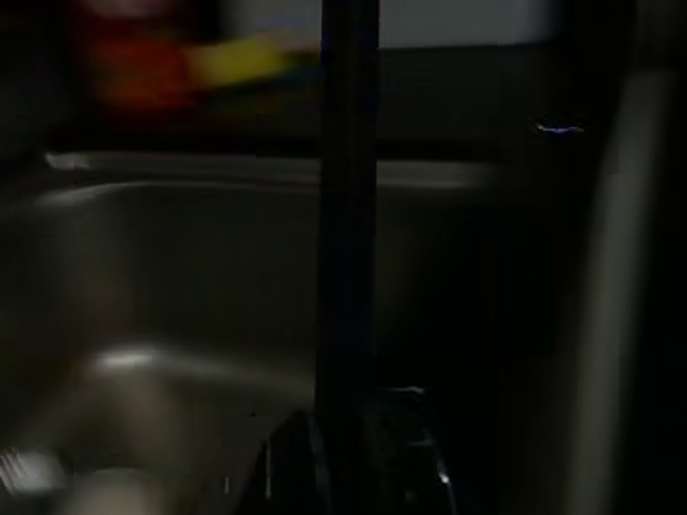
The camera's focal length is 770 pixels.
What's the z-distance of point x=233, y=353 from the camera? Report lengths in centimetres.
Around 66.3 cm.
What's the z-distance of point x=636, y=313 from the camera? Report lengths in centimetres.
Around 87.8 cm.
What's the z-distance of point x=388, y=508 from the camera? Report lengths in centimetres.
Around 8.0 cm.
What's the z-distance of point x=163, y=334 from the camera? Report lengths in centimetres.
Around 67.3 cm.
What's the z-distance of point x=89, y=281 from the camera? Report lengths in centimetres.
Around 63.5 cm.
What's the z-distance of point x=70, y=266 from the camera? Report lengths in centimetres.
Around 61.7 cm.
